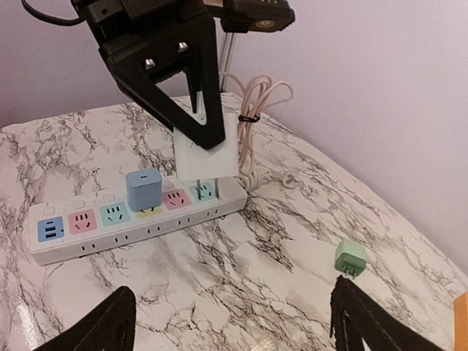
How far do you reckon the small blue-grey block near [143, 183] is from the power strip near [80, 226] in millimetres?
roughly 94 millimetres

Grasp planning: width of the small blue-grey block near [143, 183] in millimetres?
roughly 42 millimetres

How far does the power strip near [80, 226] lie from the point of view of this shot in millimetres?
roughly 257 millimetres

